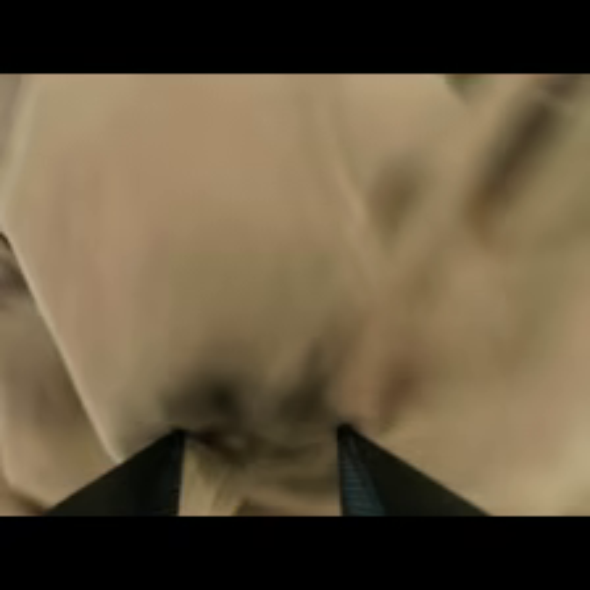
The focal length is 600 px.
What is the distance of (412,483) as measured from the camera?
5.88 inches

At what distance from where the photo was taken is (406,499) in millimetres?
141

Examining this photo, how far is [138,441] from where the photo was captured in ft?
0.705

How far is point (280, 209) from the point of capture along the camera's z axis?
181mm
